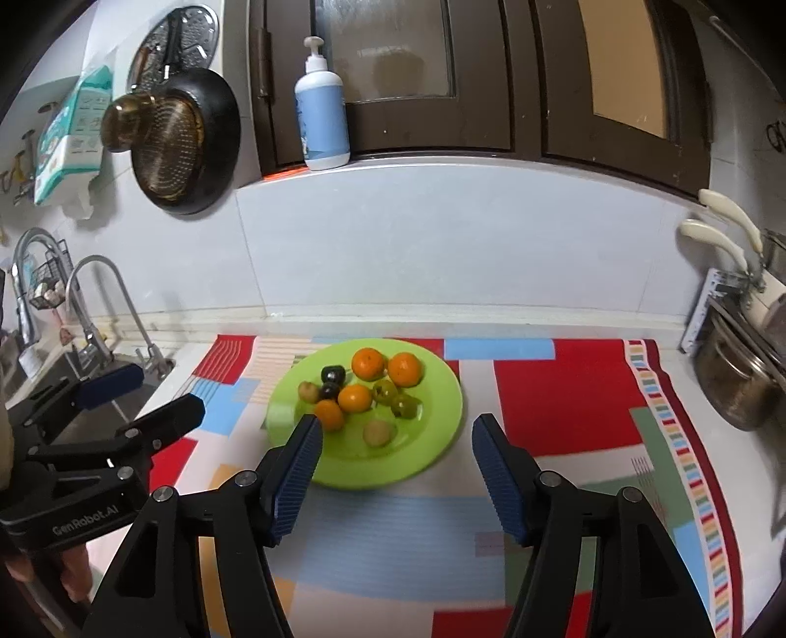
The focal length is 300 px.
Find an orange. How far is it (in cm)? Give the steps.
Pixel: (405, 371)
Opposite edges: (387, 369), (421, 369)
Size in the image = 421 - 387 = 34 px
Real size: about 3.9 cm
Depth = focal length * real size / size in the image = 300 * 3.9 / 34 = 34.4 cm
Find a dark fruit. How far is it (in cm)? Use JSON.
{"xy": [331, 373], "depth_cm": 35.2}
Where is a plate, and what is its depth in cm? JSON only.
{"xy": [350, 464], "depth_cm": 27.0}
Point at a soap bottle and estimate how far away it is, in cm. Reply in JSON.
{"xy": [320, 89], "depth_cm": 25.4}
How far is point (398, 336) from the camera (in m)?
0.422
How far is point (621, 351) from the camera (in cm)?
36.1
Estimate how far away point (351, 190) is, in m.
0.326
